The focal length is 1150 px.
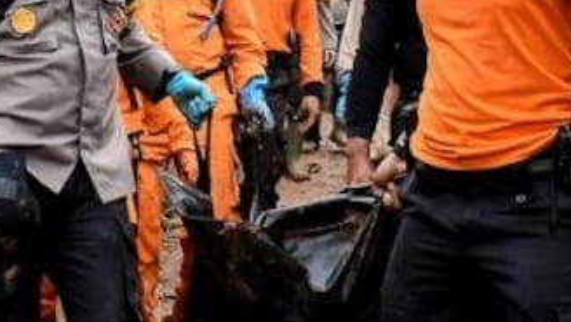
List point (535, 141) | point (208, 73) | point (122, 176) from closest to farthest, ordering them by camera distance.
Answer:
1. point (535, 141)
2. point (122, 176)
3. point (208, 73)

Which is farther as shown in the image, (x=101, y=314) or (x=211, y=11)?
(x=211, y=11)

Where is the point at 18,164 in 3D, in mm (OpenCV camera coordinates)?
(-687, 9, 2920)

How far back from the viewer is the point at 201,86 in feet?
11.4

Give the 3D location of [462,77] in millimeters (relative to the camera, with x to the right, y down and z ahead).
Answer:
(416, -198, 2786)

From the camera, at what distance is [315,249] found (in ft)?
13.9

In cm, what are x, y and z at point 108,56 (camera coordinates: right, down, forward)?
(-49, -29, 319)

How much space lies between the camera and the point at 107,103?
3.17 meters

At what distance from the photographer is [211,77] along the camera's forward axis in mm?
4991

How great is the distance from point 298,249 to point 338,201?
0.25m

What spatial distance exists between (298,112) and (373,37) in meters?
3.60

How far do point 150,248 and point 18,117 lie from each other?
1.62 m

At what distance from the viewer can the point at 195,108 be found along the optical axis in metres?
3.48

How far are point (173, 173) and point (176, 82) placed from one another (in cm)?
135

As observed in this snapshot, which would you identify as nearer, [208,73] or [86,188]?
[86,188]

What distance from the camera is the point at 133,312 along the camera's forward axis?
3078 millimetres

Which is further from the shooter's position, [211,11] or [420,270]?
[211,11]

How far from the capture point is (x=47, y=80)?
3.03 metres

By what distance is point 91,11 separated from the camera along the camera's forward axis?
314 centimetres

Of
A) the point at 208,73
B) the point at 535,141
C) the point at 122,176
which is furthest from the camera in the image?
the point at 208,73

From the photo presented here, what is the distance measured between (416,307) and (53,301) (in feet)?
4.80

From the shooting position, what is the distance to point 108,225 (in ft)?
10.2

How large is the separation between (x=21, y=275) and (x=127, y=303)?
0.29 m
